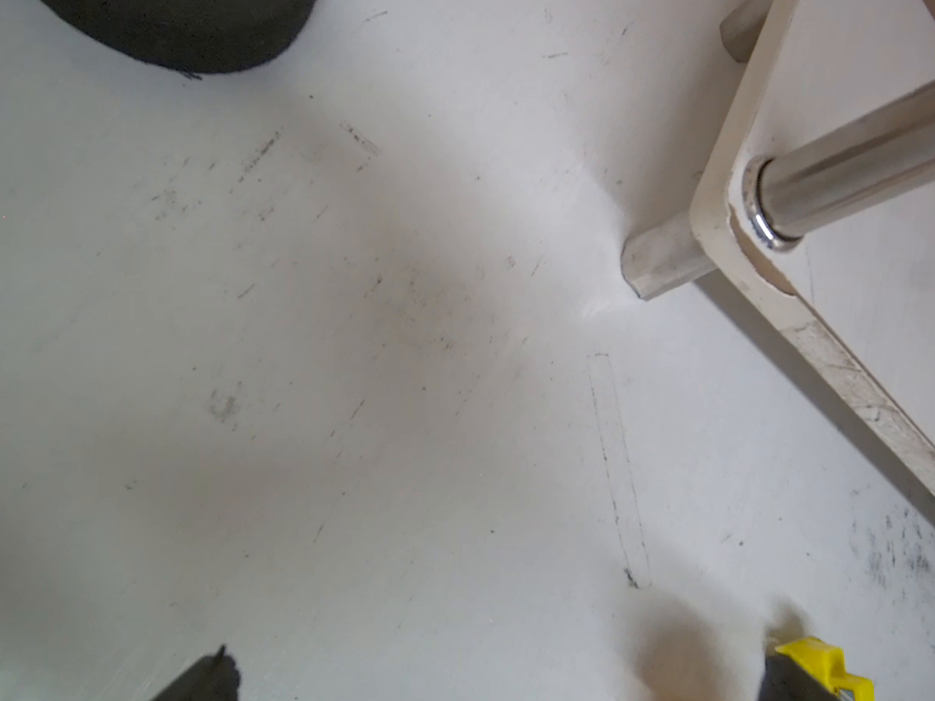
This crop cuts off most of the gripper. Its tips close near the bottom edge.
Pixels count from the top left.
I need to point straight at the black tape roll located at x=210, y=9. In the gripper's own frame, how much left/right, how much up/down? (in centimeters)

8.0 cm to the left, then 11.0 cm up

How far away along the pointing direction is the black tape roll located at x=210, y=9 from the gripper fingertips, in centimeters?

11.2 cm

